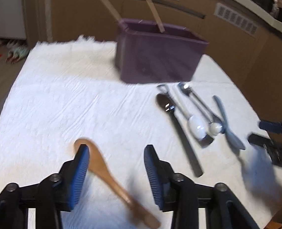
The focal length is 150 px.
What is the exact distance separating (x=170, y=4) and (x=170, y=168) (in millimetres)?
810

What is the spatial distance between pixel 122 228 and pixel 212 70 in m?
0.470

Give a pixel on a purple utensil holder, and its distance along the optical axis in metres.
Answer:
(158, 51), 0.252 metres

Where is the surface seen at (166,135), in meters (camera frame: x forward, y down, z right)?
(0.234, 0.032, 0.039)

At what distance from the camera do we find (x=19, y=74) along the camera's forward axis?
24.3 cm

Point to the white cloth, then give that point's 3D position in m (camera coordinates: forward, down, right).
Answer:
(68,101), at (0.230, -0.021, -0.118)

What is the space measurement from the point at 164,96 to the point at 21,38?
1659mm

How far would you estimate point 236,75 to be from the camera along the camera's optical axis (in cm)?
81.8

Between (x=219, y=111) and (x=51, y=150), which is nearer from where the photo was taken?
(x=51, y=150)

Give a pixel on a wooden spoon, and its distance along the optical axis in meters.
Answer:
(113, 184), 0.165 meters

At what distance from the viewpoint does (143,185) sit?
17.5cm

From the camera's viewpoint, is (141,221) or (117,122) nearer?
(141,221)

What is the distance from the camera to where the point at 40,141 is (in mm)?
173

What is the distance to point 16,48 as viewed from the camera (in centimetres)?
103.9

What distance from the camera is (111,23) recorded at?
76.3 cm

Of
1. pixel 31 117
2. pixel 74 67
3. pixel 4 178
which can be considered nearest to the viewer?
pixel 4 178

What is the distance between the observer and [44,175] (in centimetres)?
14.7

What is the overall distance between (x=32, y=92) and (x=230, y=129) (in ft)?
1.285

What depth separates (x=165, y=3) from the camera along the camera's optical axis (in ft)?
2.064

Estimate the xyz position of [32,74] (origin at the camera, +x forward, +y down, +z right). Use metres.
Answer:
(0.252, -0.084, -0.224)
